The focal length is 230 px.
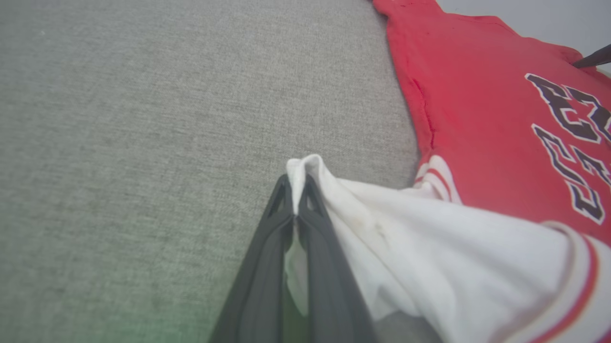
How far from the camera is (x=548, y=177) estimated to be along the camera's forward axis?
12.9 centimetres

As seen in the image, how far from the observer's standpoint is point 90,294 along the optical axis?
75 mm

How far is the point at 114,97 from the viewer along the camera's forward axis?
0.113 m

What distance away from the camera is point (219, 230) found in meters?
0.092

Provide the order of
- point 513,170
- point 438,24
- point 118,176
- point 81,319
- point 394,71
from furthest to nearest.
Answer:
point 438,24
point 394,71
point 513,170
point 118,176
point 81,319

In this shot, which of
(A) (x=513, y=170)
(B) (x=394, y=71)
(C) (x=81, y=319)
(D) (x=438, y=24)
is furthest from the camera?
(D) (x=438, y=24)

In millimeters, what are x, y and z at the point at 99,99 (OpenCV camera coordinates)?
(-101, -32, 111)

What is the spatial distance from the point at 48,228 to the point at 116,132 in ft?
0.149

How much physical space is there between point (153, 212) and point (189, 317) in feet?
0.136

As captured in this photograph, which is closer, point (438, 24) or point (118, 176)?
point (118, 176)

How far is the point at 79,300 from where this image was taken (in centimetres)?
7.4

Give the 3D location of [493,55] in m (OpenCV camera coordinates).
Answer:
(0.173, -0.100, 0.205)

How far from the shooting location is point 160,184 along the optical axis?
9.6 centimetres

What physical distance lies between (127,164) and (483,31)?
0.333 metres

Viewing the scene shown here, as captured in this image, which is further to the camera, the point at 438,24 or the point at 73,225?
the point at 438,24

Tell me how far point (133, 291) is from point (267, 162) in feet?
0.226

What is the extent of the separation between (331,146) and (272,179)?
0.116 feet

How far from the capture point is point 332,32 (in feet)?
0.583

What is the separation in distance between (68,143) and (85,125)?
0.036 feet

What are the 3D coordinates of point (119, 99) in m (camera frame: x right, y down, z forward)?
(-0.092, -0.032, 0.113)

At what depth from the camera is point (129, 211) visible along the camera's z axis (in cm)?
8.9

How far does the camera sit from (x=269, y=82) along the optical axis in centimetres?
13.5
